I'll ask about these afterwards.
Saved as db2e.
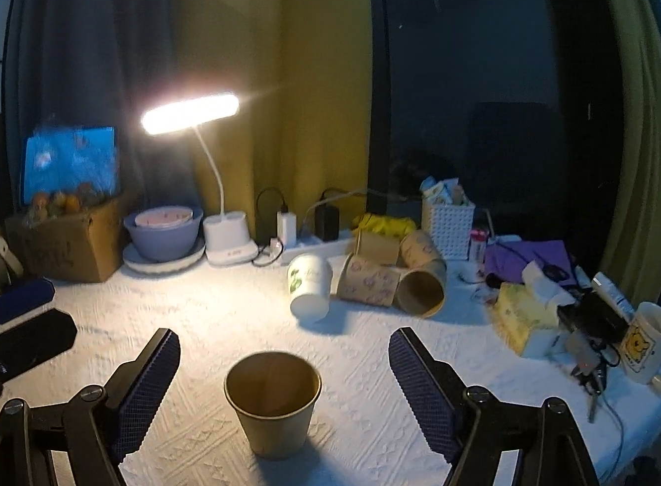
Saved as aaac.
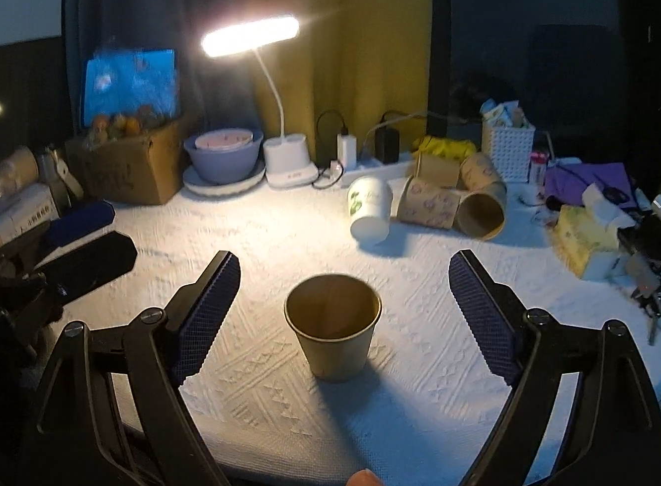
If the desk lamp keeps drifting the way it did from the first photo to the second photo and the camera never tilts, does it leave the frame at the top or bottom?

top

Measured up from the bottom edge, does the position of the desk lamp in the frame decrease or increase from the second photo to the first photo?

decrease

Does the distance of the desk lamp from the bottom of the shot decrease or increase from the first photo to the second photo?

increase

